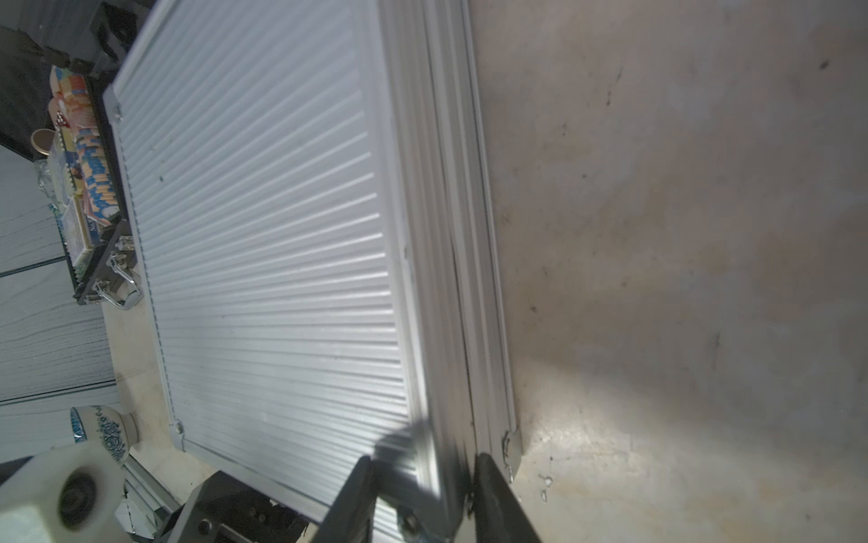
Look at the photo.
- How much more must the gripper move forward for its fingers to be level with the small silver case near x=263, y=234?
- About 0.036 m
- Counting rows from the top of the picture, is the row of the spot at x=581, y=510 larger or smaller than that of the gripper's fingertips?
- Larger
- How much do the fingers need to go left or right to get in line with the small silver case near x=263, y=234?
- 0.057 m left
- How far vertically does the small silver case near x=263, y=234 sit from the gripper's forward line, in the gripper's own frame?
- 0.055 m up
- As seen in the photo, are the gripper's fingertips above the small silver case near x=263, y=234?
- No
